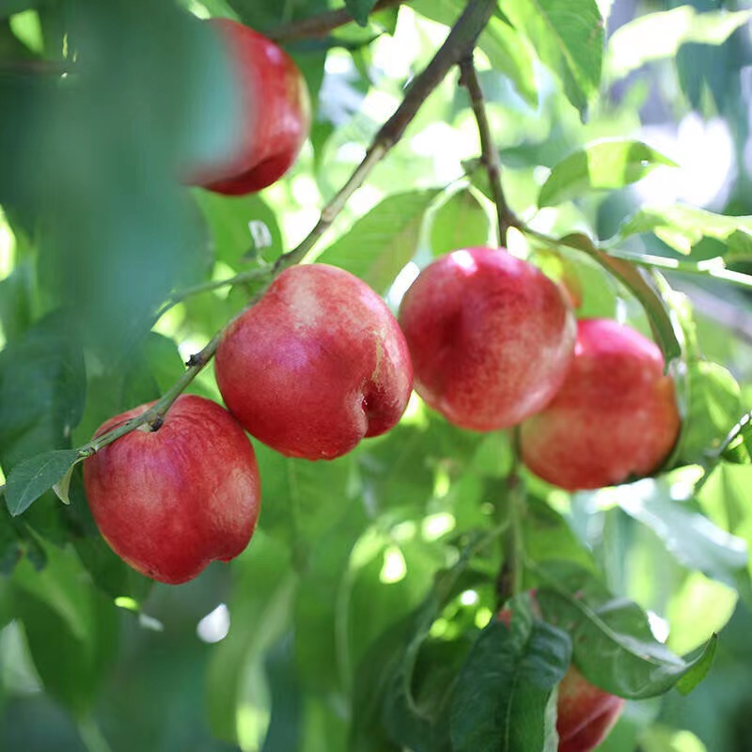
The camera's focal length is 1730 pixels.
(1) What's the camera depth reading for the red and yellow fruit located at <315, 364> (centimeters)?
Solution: 54.9cm
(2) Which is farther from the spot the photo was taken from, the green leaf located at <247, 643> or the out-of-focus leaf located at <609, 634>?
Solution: the green leaf
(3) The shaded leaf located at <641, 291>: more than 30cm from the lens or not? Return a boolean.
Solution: true
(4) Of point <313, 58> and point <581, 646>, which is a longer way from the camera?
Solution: point <313, 58>
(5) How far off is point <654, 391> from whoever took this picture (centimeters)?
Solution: 70.0cm
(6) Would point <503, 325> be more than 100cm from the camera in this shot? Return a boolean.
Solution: false
